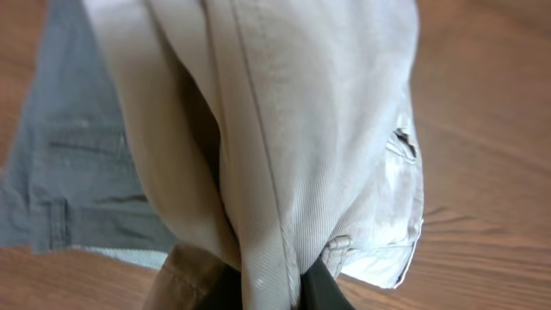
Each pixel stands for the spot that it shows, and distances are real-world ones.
Pixel <84, 238> lies at a distance from pixel <44, 77> of about 18 cm.
Looking through the camera, pixel <44, 77> is about 30 cm away.
The z-distance from the camera to pixel <474, 184> is 34 cm.
The distance between the lens and pixel <486, 165> is 34 cm.
Measured from the camera, pixel <103, 263> is 31 cm away.
The z-distance from the camera to pixel <477, 46> is 34 cm.
The distance between the camera and pixel <49, 277> comes out to 31 cm.
Pixel <84, 238> lies at roughly 30 cm from the camera.
